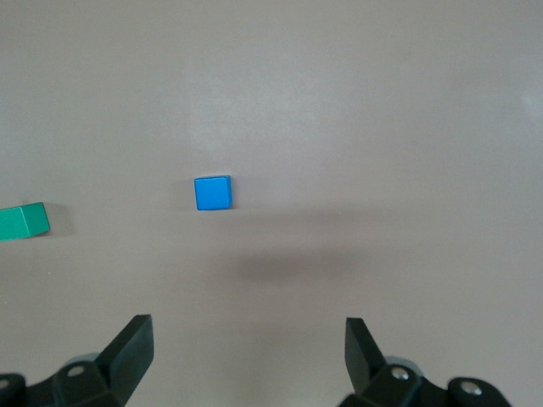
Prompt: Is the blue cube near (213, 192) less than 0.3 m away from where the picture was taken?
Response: no

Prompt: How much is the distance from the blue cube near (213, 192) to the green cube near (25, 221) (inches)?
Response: approximately 11.8 in

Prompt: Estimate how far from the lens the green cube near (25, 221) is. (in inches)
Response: approximately 20.0 in

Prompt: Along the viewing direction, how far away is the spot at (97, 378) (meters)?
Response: approximately 0.107 m

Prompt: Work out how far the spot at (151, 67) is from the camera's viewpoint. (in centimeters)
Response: approximately 51.9 cm

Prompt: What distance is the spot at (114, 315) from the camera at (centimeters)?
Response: approximately 58.3 cm

